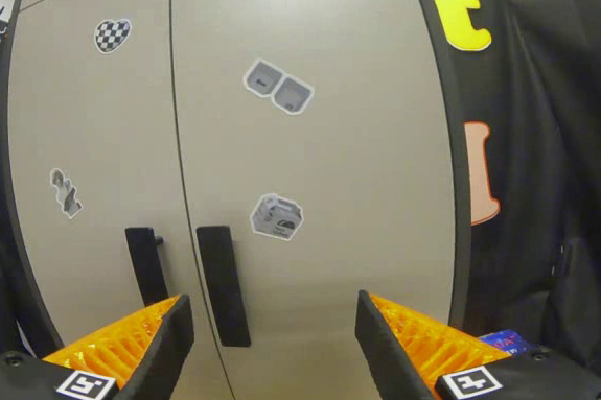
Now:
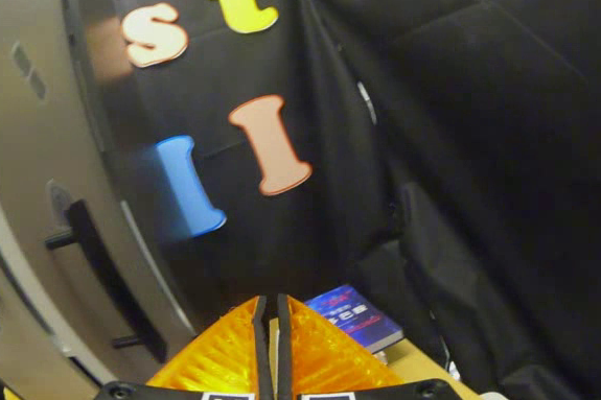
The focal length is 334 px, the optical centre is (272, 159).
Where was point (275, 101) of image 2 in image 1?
[483, 130]
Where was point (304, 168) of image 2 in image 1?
[494, 205]
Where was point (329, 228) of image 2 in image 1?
[492, 268]
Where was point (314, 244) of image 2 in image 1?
[474, 282]
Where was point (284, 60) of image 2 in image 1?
[493, 88]
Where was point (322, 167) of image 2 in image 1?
[504, 208]
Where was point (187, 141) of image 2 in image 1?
hidden
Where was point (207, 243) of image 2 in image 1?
hidden
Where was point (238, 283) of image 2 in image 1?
hidden
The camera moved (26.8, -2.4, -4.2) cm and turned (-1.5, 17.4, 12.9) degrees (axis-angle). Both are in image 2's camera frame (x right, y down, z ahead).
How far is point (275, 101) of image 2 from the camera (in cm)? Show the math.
In image 1: (483, 130)
Lens distortion: too large to triangulate
Depth ≈ 94.6 cm
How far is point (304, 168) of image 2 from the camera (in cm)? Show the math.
In image 1: (494, 205)
Lens distortion: too large to triangulate
Depth ≈ 96.1 cm
